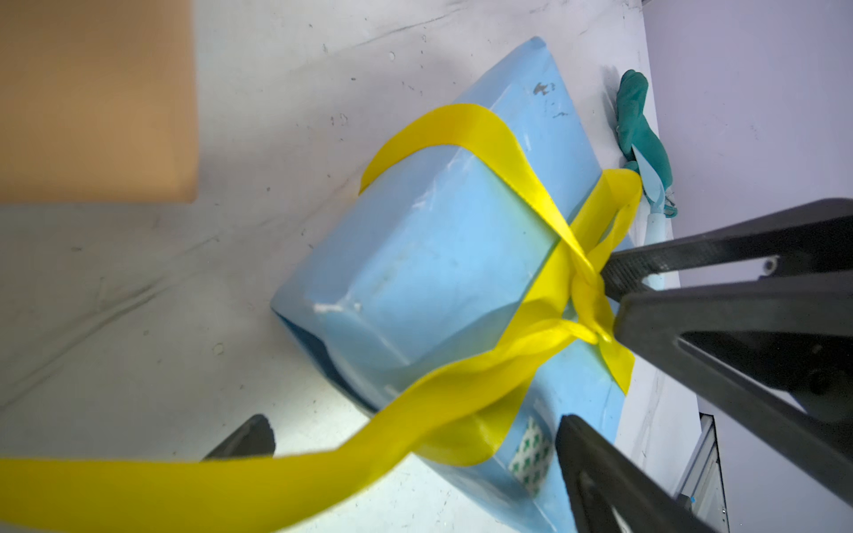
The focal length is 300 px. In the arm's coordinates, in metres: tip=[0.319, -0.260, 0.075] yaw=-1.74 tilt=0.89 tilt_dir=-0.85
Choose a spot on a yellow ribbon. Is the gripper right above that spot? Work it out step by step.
Yellow ribbon: pixel (244, 504)
Spot straight below the gripper: (420, 432)
Gap right in the image ≈ -0.051 m
Gap up in the image ≈ 0.004 m
Image right, in the arm's axes = (cos(yaw), sin(yaw)) = (cos(-1.74), sin(-1.74)) = (-0.168, -0.986)
Image up, in the arm's axes = (-sin(yaw), cos(yaw)) = (0.986, -0.168)
Move = gap right · image right + gap up · image up = -0.051 · (-0.168, -0.986) + 0.004 · (0.986, -0.168) = (0.013, 0.050) m
Target = tip + move = (0.319, -0.260) + (0.013, 0.050) = (0.332, -0.210) m
Length of the move = √(0.013² + 0.050²) = 0.052 m
Lined up (within 0.02 m)? 0.052 ≥ 0.02, so no
